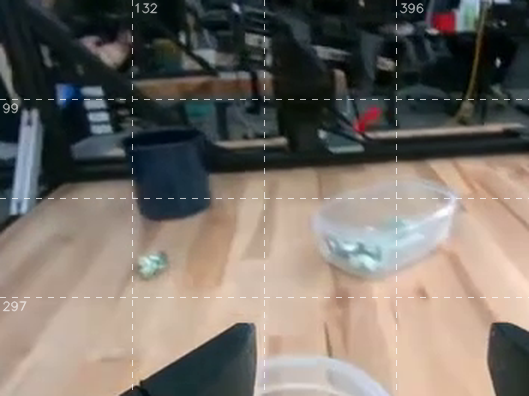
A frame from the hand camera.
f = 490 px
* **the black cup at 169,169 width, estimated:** 8 cm
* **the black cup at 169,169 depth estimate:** 54 cm
